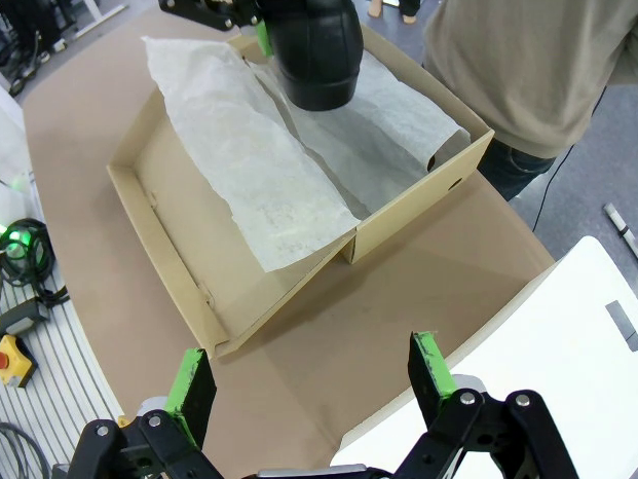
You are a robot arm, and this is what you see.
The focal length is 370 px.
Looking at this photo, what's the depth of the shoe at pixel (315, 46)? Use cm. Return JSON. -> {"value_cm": 22.4}
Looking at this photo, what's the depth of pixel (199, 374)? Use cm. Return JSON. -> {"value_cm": 12.1}
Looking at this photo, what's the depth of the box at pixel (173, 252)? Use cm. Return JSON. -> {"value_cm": 47.0}
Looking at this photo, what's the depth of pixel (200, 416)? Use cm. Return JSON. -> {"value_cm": 11.4}
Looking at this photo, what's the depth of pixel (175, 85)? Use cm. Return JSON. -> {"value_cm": 37.7}
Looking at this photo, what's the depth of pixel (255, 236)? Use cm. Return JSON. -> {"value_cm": 35.3}
